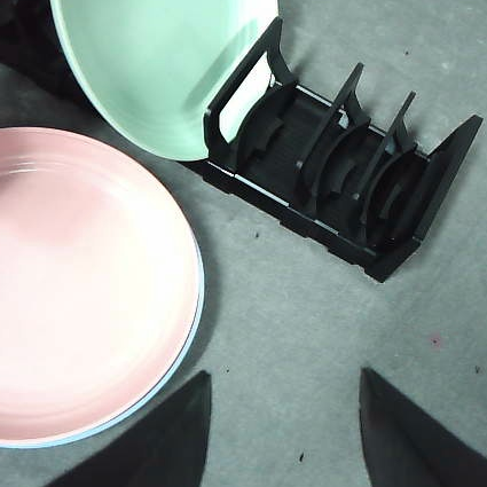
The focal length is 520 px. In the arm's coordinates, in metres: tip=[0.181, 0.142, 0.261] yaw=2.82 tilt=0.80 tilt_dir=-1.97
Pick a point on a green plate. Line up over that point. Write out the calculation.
Green plate: pixel (162, 59)
Spot straight below the gripper: (250, 457)
Error right in the picture ~ -0.076 m
Error up in the picture ~ 0.263 m
Picture right, in the arm's axes = (cos(yaw), sin(yaw)) = (cos(2.82), sin(2.82)) = (-0.949, 0.316)
Picture up, in the arm's axes = (-sin(yaw), cos(yaw)) = (-0.316, -0.949)
Move = error right * picture right + error up * picture up = -0.076 * (-0.949, 0.316) + 0.263 * (-0.316, -0.949) = (-0.011, -0.274) m
Goal = tip + move = (0.181, 0.142) + (-0.011, -0.274) = (0.170, -0.132) m
Distance to move = sqrt((-0.011)**2 + (-0.274)**2) = 0.274 m
Lined up before moving (within 0.02 m)? 0.274 >= 0.02, so no
